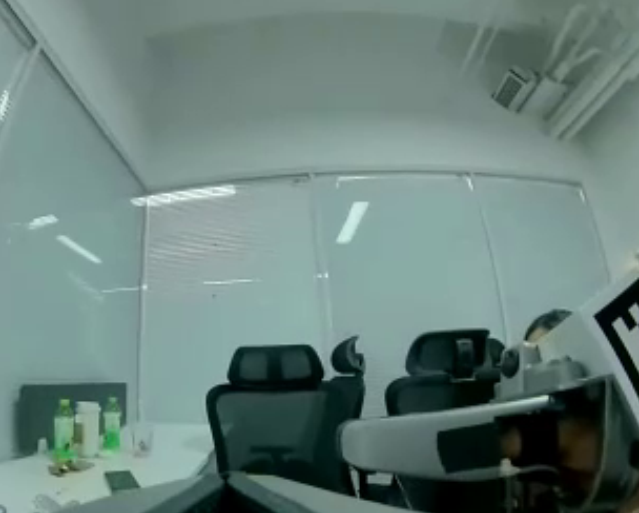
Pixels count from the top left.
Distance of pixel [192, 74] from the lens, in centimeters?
247.5 centimeters.

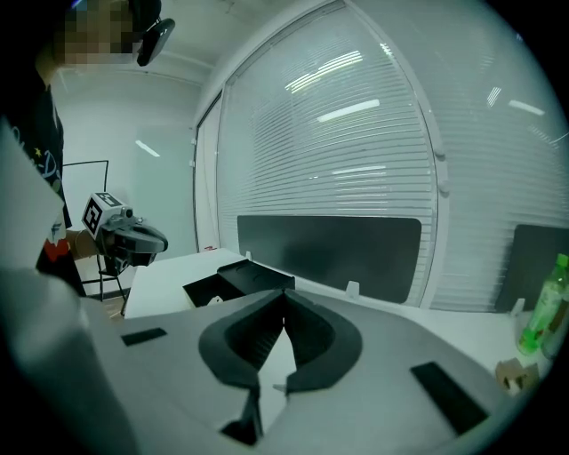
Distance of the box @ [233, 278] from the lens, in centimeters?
39.4 centimeters.

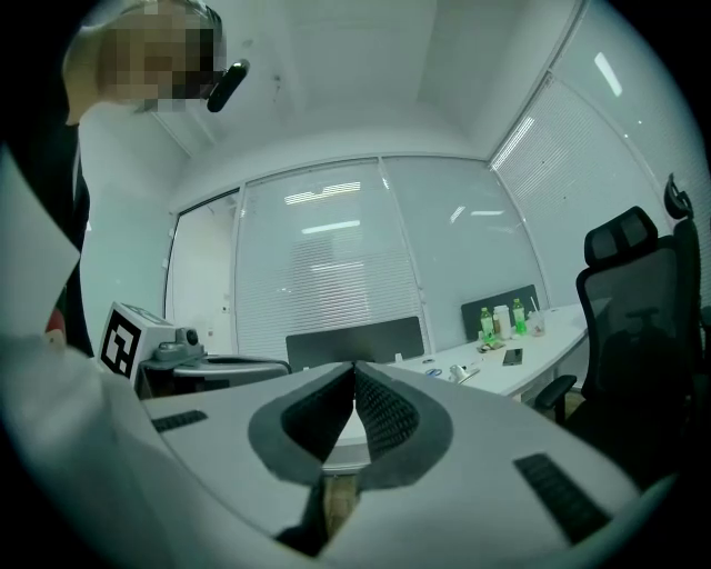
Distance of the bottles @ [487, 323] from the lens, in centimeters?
78.2 centimeters.

